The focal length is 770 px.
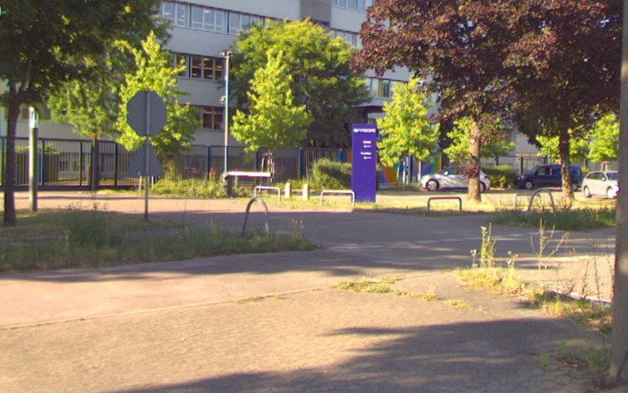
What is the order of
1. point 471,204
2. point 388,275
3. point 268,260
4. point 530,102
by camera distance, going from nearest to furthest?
point 388,275, point 268,260, point 471,204, point 530,102

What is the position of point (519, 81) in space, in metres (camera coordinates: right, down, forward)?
(6.89, -3.73, 25.86)

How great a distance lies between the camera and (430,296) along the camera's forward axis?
26.8 ft

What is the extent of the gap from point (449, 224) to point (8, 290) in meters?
11.0

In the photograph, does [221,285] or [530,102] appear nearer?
[221,285]

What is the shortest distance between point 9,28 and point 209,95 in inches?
1749

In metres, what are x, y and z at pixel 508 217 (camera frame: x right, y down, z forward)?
(4.55, 0.46, 18.14)

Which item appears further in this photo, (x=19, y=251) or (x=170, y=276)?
(x=19, y=251)

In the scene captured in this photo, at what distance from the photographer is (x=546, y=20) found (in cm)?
2431

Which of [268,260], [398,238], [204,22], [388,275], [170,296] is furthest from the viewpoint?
[204,22]

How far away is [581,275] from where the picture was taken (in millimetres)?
8503

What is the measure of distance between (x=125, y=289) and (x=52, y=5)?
24.7ft

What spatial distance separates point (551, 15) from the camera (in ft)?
80.4

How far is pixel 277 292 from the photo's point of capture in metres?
8.25

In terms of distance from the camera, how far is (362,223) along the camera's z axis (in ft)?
53.9

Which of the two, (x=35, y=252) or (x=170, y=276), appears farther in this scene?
(x=35, y=252)

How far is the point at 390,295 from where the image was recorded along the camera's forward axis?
8.25 metres

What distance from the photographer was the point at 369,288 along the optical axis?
8621 millimetres

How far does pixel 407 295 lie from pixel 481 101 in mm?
18047

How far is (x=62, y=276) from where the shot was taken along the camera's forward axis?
870 centimetres

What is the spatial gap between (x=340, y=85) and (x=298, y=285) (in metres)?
46.6

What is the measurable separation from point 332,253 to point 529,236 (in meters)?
5.21

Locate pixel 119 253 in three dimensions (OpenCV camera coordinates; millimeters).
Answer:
(-2653, 750, 10392)
